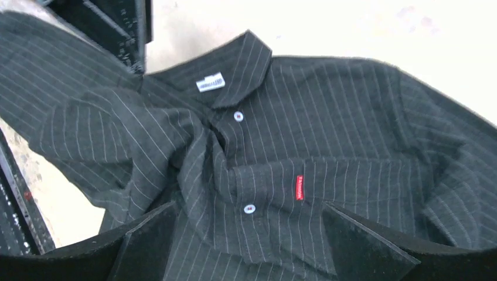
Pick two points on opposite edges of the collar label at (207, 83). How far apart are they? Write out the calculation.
True size ≈ 3.3 cm
Endpoints: (198, 87), (223, 78)
Apparent size = √((223 - 198)² + (87 - 78)²) = 27 px
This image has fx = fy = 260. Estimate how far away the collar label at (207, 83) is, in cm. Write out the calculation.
Depth = focal length · true size / apparent size = 260 · 3.3 / 27 = 31.8 cm
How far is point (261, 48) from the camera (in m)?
0.307
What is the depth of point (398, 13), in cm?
31.3
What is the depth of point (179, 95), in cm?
31.1
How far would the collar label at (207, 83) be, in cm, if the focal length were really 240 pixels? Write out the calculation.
Depth = focal length · true size / apparent size = 240 · 3.3 / 27 = 29.3 cm
